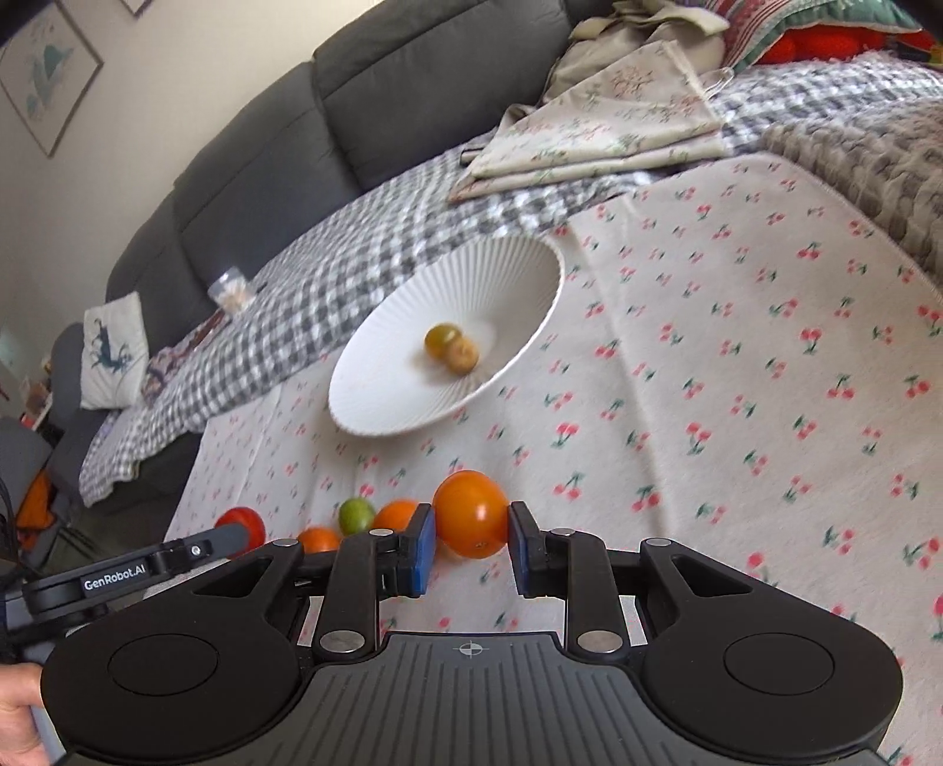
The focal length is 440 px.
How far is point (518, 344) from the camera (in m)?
0.30
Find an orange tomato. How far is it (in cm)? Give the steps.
Pixel: (470, 506)
Edge pixels: (468, 557), (472, 470)
Apparent size = √((472 - 468)² + (557 - 470)²) = 87 px
True size ≈ 2.9 cm
Depth = focal length × true size / apparent size = 440 × 2.9 / 87 = 14.7 cm
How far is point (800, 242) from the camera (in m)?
0.21
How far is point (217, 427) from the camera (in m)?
0.58
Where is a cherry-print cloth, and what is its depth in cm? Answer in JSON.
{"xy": [731, 381], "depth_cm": 20.7}
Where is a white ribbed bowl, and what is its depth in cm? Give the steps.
Pixel: (499, 288)
Edge pixels: (336, 422), (553, 249)
Apparent size = √((553 - 336)² + (422 - 249)²) = 278 px
True size ≈ 21.0 cm
Depth = focal length × true size / apparent size = 440 × 21.0 / 278 = 33.2 cm
